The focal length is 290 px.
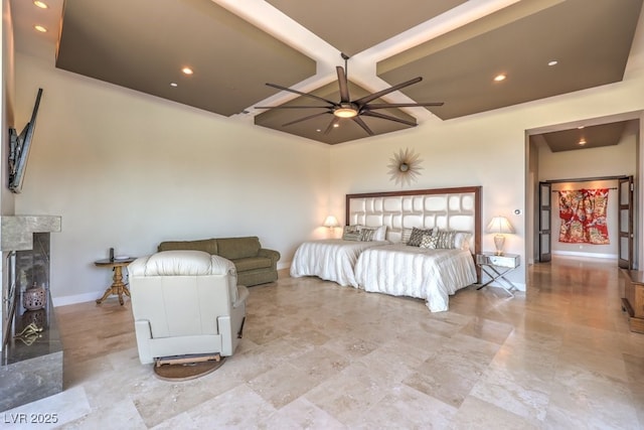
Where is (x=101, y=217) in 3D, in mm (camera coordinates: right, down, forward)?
(-3239, 30, 4309)

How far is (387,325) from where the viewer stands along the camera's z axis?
3.38 m

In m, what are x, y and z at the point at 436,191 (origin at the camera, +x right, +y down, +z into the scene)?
(2.30, -0.47, 5.92)

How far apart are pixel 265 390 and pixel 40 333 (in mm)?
1856

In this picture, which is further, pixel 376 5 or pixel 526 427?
pixel 376 5

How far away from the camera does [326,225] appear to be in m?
7.46

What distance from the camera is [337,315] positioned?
370 centimetres

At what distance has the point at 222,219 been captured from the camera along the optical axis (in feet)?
18.8

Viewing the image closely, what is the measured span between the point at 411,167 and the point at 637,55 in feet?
11.6

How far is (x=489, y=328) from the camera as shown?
3.29 metres

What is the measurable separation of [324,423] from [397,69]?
368 cm

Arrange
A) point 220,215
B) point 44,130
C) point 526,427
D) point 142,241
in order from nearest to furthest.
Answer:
point 526,427
point 44,130
point 142,241
point 220,215

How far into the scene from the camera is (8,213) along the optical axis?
2557 mm

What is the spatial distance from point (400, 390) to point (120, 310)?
3.67 meters

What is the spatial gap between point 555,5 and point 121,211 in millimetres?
5713

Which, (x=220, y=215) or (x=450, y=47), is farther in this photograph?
(x=220, y=215)

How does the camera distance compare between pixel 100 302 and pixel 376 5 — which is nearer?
pixel 376 5

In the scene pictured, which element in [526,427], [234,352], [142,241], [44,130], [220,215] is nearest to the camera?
[526,427]

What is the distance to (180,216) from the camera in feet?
16.9

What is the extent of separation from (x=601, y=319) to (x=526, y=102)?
11.0ft

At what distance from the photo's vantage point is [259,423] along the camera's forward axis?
179 centimetres

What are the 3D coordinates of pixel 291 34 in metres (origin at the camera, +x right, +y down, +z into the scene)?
(-0.34, -2.00, 3.26)

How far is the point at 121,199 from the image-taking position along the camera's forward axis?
4492mm
